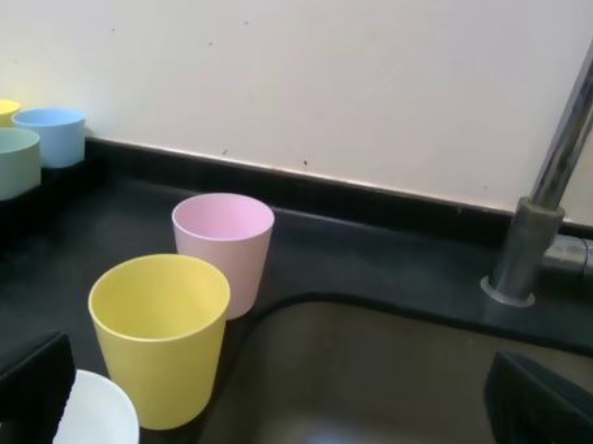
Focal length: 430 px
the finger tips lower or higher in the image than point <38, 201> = lower
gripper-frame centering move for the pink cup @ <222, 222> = left 2 inches, down 4 inches
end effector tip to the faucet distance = 14 inches
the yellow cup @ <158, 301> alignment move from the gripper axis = left 3 inches, down 4 inches
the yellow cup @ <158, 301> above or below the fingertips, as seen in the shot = above
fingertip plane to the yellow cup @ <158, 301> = 6 inches
